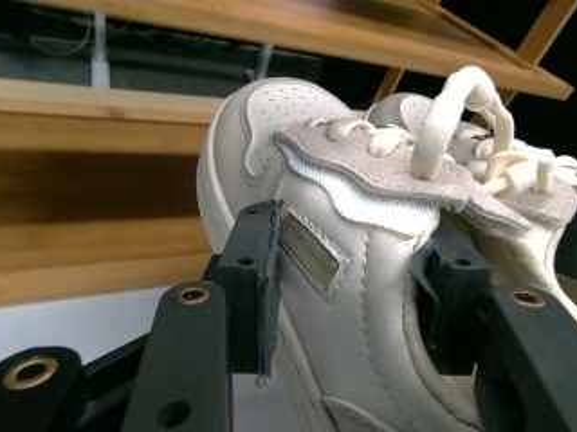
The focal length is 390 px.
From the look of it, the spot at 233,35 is 17.8 centimetres from the camera.
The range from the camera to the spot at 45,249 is 27.3 centimetres.
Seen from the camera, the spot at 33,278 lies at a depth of 25.1 centimetres.
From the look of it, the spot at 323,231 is 8.8 centimetres from the camera.
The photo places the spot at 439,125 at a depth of 8.6 centimetres.
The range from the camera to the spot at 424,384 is 7.6 centimetres.
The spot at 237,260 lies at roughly 7.7 centimetres from the camera.
